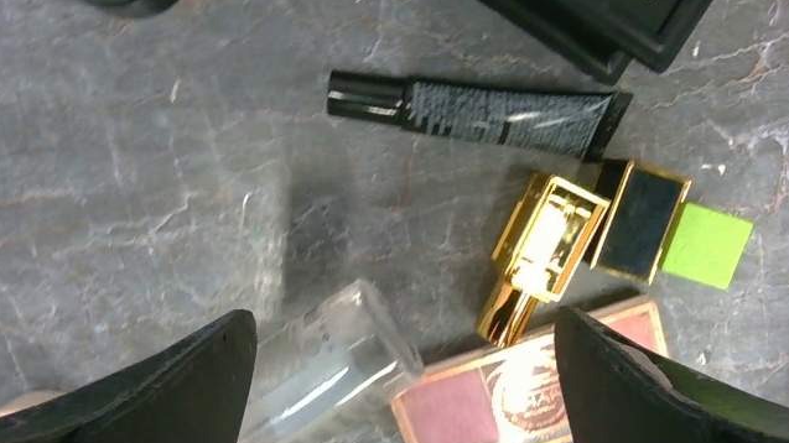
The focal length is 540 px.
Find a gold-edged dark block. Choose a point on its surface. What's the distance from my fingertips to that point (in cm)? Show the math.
Where the fingertips would meet: pixel (402, 322), depth ~ 14.9 cm
Gold-edged dark block: pixel (647, 191), depth ~ 17.3 cm
Ahead = object depth - fingertip depth = 17.3 - 14.9 = 2.4 cm
Right of the fingertips ~ 7.9 cm
Down from the fingertips ~ -3.9 cm
Distance = sqrt(ahead**2 + right**2 + down**2) = sqrt(2.4**2 + 7.9**2 + (-3.9)**2) = 9.1 cm
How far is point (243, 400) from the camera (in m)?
0.14
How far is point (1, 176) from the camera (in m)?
0.19
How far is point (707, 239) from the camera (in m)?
0.17
